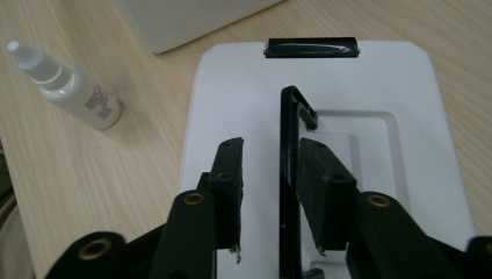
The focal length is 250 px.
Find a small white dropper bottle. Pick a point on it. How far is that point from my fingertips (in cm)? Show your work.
Where the fingertips would meet: at (265, 154), depth ≈ 11.2 cm
Small white dropper bottle: at (69, 88), depth ≈ 16.8 cm
Forward = object depth − fingertip depth = 16.8 − 11.2 = 5.6 cm
Right of the fingertips ≈ -12.7 cm
Down from the fingertips ≈ -4.0 cm
Distance = √(forward² + right² + down²) = √(5.6² + (-12.7)² + (-4.0)²) = 14.4 cm
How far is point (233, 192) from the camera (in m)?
0.074
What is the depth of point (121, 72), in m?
0.234
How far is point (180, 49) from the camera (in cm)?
23.7
